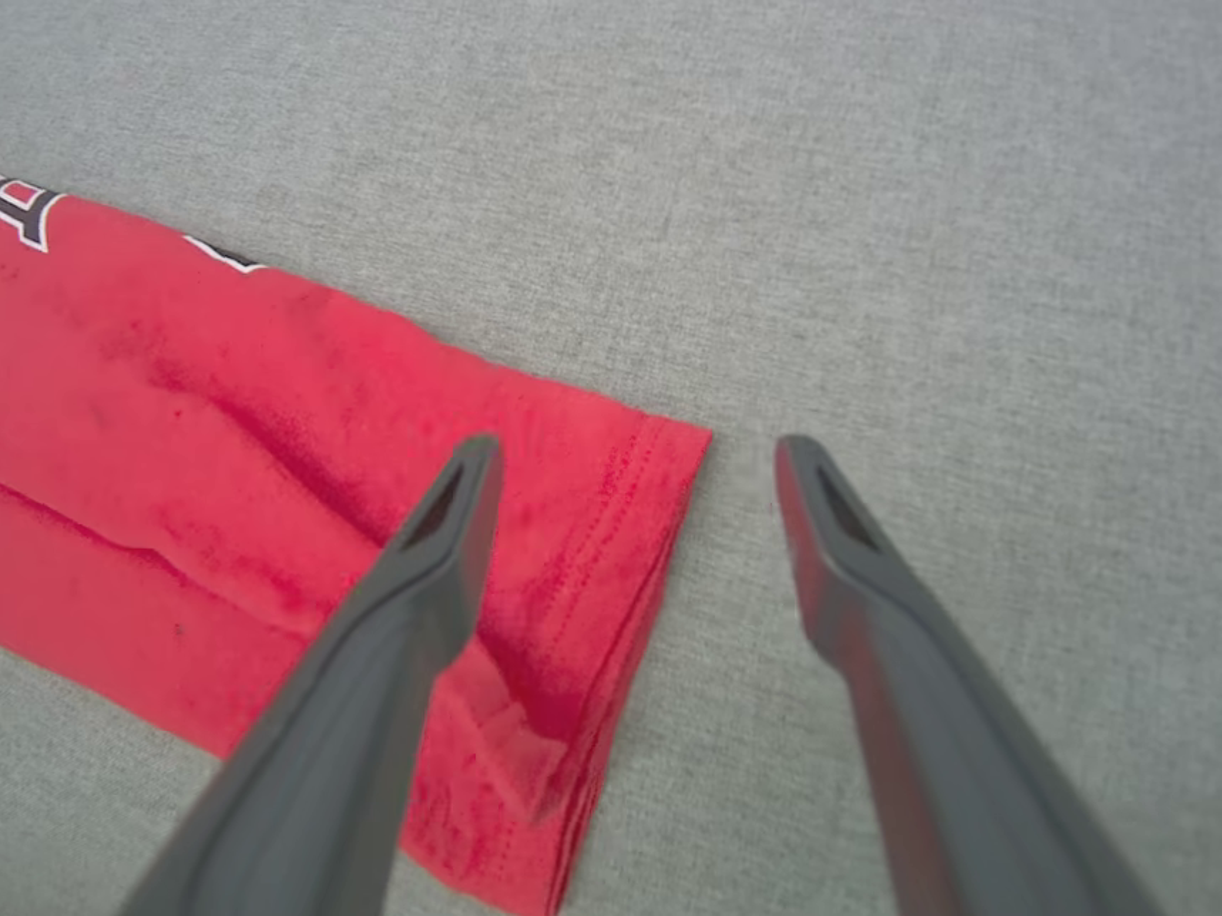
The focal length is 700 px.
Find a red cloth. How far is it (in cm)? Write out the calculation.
Pixel: (131, 456)
Opposite edges: (64, 674), (228, 257)
Span in pixels = √((228 - 64)² + (674 - 257)²) = 448 px
True span ≈ 13.1 cm
Depth = focal length × true span / span in pixels = 700 × 13.1 / 448 = 20.5 cm
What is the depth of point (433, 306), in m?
0.210
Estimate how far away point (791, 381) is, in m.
0.188
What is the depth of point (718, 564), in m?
0.178
